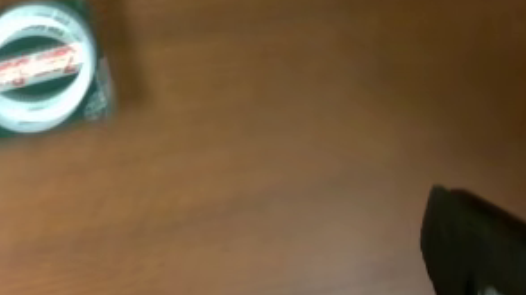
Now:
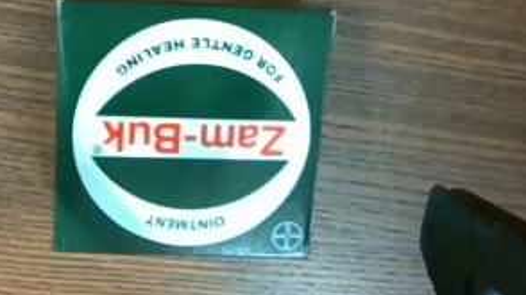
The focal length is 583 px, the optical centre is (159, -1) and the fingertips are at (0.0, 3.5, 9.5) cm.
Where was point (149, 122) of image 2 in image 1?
[11, 61]
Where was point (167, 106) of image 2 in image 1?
[17, 51]
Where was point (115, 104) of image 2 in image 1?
out of view
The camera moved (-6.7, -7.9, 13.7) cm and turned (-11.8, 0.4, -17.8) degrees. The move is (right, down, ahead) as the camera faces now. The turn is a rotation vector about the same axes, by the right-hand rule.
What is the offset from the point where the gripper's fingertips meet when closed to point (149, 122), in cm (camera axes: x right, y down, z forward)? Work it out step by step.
Match in image 1: (11, 61)
Lens distortion: small
Without the rotation = (11, 61) rotated by (11.8, -0.4, 17.8) degrees = (12, -107)
Parallax in y = -107 - 122 = -229 px
Pixels from centre = -107 - (-1) = -106 px
Depth = (focal length × move down - pixels from centre × move ahead) / parallax = (583 × (-7.9) - (-106) × 13.7) / (-229) = (-4605.7 - (-1452.2)) / (-229) = -3153.5 / (-229) = 13.8 cm
Right of the camera = (x - centre x) × depth / focal length = (149 - 159) × 13.8 / 583 = -0.2 cm
Down from the camera = (y - centre y) × depth / focal length = (122 - (-1)) × 13.8 / 583 = 2.9 cm
From the fingertips = (right, down, depth) - fingertips = (-0.2, 2.9, 13.8) - (0.0, 3.5, 9.5) = (-0.2, -0.6, 4.3) cm
Between the fingers? no
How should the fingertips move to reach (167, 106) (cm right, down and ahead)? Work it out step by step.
Match in image 1: (17, 51)
Lens distortion: small
Without the rotation = (17, 51) rotated by (11.8, -0.4, 17.8) degrees = (21, -115)
Parallax in y = -115 - 106 = -221 px
Pixels from centre = -115 - (-1) = -114 px
Depth = (focal length × move down - pixels from centre × move ahead) / parallax = (583 × (-7.9) - (-114) × 13.7) / (-221) = (-4605.7 - (-1561.8)) / (-221) = -3043.9 / (-221) = 13.8 cm
Right of the camera = (x - centre x) × depth / focal length = (167 - 159) × 13.8 / 583 = 0.2 cm
Down from the camera = (y - centre y) × depth / focal length = (106 - (-1)) × 13.8 / 583 = 2.5 cm
From the fingertips = (right, down, depth) - fingertips = (0.2, 2.5, 13.8) - (0.0, 3.5, 9.5) = (0.2, -1.0, 4.3) cm
Between the fingers? no
